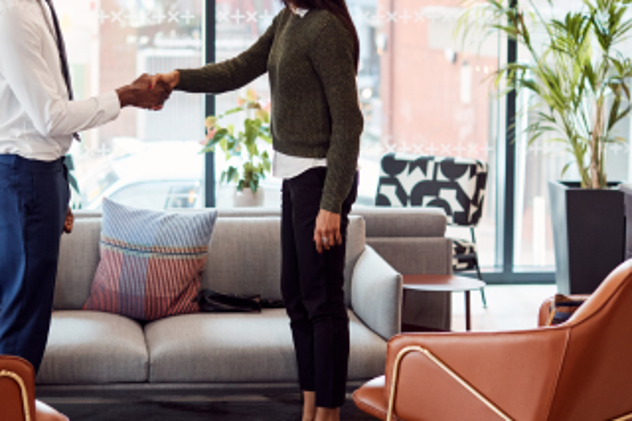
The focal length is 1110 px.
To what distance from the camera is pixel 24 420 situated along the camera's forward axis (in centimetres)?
265

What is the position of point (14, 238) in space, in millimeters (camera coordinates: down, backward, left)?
(81, -3142, 871)

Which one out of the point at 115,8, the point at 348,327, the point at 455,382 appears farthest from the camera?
the point at 115,8

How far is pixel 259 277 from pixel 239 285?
0.26 feet

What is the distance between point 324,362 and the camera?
10.9 ft

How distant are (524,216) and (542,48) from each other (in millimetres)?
1009

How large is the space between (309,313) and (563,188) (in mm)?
2728

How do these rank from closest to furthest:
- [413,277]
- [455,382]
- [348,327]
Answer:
1. [455,382]
2. [348,327]
3. [413,277]

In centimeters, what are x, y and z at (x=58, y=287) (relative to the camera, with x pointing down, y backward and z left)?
(29, -404, 95)

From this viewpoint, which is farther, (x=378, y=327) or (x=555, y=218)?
(x=555, y=218)

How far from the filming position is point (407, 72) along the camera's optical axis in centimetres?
666

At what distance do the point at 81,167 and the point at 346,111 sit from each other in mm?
3602

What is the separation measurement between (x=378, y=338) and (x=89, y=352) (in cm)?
96

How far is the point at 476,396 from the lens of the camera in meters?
2.82

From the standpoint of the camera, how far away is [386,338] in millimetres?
3732

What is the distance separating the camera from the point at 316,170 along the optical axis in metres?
3.27

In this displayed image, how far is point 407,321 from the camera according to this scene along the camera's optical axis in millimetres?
4415

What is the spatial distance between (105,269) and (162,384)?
0.62 m

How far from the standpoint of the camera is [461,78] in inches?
263

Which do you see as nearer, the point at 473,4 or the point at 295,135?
the point at 295,135

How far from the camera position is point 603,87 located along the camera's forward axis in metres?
5.89

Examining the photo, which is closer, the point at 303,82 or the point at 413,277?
the point at 303,82

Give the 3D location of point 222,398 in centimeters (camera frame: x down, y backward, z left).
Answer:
(73, -427, 36)
